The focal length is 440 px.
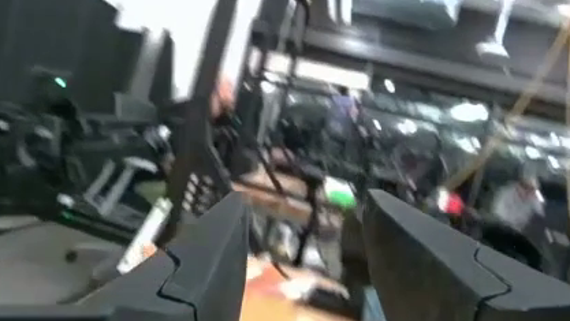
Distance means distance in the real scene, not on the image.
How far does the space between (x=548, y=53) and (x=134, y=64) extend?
365.7 cm

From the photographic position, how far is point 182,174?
2.658 feet

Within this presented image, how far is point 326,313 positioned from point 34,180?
0.606m

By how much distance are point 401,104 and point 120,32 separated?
8.306 ft

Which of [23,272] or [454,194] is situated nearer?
[23,272]

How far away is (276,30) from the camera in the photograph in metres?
3.966

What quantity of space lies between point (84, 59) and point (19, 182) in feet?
9.721

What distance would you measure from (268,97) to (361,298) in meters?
3.227

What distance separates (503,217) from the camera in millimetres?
3504

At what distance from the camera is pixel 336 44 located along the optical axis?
4.046 metres

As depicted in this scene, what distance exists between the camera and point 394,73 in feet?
13.052

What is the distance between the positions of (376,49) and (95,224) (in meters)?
3.516

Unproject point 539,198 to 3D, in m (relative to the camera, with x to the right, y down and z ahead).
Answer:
(1.971, 0.294, 3.486)

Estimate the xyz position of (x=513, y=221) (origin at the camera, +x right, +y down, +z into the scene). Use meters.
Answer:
(1.771, 0.475, 3.494)

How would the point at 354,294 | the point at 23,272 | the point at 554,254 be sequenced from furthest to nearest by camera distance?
the point at 554,254
the point at 23,272
the point at 354,294

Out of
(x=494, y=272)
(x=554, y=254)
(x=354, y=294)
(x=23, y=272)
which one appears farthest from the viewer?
(x=554, y=254)

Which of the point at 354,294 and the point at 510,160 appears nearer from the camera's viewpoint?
the point at 354,294

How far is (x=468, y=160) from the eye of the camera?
3764 mm

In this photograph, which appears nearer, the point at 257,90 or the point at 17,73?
the point at 17,73

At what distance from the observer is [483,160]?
3.755m

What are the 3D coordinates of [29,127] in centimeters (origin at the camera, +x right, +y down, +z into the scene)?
(-46.7, -6.0, 79.3)

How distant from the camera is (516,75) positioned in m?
3.749

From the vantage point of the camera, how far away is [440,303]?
71 millimetres
